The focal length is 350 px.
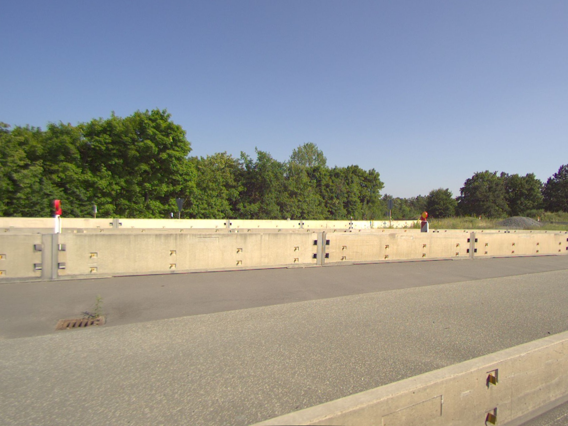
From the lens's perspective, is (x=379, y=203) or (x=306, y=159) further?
(x=379, y=203)

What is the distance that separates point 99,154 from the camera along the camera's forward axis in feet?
87.3

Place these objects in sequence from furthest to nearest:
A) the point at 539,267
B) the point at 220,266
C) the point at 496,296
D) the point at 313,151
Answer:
the point at 313,151 > the point at 539,267 > the point at 220,266 > the point at 496,296

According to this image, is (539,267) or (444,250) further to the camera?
(444,250)

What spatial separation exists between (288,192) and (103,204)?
1959 cm

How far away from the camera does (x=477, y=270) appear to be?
8.78 m

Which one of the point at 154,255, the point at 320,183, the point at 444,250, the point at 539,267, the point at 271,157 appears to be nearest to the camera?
the point at 154,255

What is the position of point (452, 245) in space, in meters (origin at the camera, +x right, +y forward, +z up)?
(5.65, 11.34, -1.03)

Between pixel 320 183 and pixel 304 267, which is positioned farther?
pixel 320 183

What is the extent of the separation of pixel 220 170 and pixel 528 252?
1092 inches

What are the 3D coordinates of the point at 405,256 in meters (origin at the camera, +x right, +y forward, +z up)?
(3.75, 10.51, -1.28)

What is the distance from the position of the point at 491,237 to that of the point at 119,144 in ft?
81.4

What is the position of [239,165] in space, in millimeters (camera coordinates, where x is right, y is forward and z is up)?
(-4569, 36762, 4719)

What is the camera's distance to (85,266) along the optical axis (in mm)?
7221

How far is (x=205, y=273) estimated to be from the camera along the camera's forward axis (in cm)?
771

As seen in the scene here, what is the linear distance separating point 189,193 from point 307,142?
26168 mm

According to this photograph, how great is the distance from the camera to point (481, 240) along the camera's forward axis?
11.9m

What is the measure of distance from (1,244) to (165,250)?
9.11 feet

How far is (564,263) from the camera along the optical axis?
10.4 metres

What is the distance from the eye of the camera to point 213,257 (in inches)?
321

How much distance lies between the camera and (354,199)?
52679 millimetres

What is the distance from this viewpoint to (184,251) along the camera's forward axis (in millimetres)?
7941

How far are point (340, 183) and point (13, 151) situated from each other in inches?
1390
